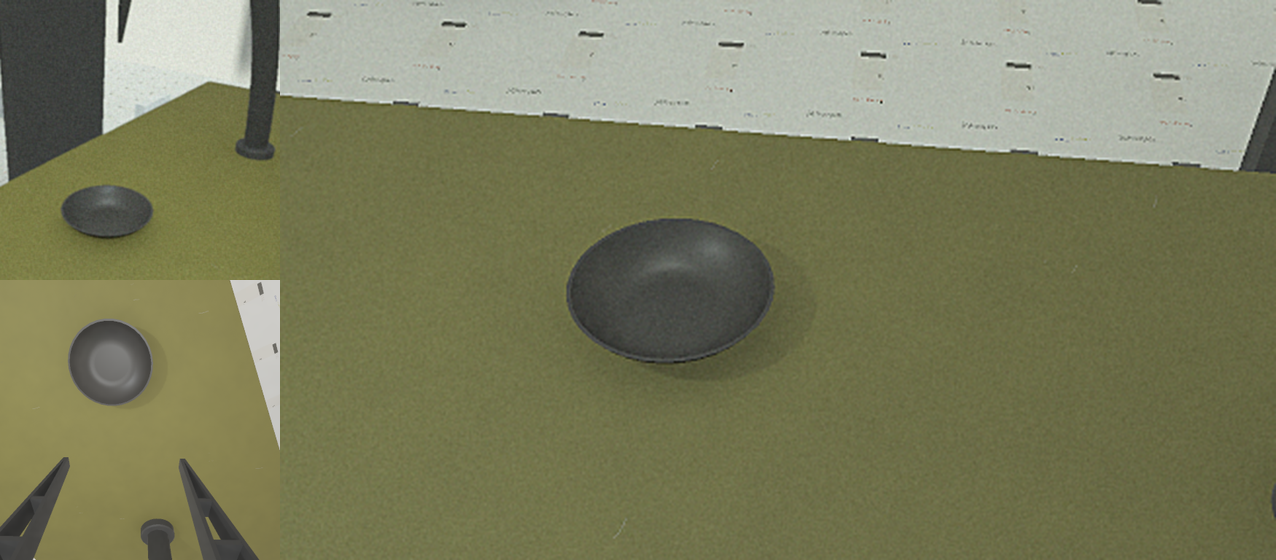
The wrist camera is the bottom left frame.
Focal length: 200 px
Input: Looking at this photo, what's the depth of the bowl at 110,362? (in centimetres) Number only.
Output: 36.0
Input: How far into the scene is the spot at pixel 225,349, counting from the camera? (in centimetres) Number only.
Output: 36.1
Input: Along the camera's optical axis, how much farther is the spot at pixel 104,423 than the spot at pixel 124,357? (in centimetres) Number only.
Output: 5.7
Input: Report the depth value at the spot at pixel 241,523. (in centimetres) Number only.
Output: 54.2
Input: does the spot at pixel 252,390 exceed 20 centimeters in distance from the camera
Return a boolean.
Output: True
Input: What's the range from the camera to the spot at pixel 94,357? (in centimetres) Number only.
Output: 35.7
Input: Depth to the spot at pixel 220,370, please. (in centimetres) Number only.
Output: 37.5
